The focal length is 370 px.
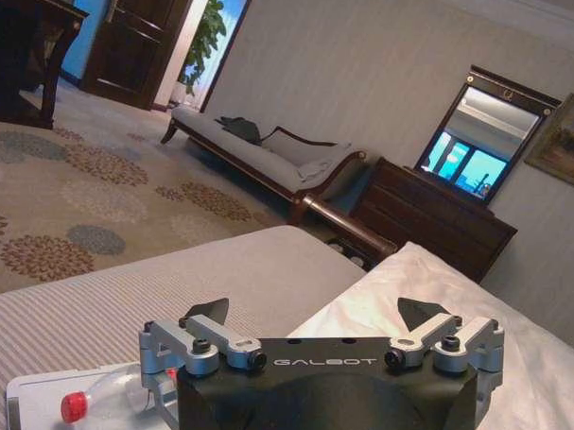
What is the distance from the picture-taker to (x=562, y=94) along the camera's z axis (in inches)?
112.04

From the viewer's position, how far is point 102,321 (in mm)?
648

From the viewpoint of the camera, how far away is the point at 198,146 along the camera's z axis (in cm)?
401.1

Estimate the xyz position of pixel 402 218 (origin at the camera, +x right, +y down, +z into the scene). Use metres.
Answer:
(0.916, 0.031, 2.921)

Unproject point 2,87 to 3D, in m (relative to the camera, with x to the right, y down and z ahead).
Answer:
(-1.859, -0.835, 2.465)

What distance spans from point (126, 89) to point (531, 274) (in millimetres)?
4398

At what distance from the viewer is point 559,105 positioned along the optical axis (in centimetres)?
284.5

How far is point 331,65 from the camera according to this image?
139.55 inches

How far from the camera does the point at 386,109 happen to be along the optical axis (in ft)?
11.07

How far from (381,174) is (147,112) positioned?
2876 mm

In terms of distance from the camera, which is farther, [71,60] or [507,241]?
[71,60]

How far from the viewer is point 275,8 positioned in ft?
12.22

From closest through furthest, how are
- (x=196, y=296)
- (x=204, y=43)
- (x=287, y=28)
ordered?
(x=196, y=296) → (x=287, y=28) → (x=204, y=43)

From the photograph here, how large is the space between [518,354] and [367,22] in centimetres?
326.4

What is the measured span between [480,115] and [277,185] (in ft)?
5.85

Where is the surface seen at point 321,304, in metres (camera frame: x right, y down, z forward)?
(0.103, 0.267, 1.100)

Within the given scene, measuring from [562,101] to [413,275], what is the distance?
8.670ft

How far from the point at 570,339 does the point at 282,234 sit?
2849mm

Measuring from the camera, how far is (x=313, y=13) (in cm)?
358.1

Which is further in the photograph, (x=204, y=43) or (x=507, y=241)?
(x=204, y=43)

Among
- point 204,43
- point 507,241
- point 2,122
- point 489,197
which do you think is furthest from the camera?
point 204,43

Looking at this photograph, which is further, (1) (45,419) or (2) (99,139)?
(2) (99,139)

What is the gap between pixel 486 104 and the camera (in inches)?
119.17
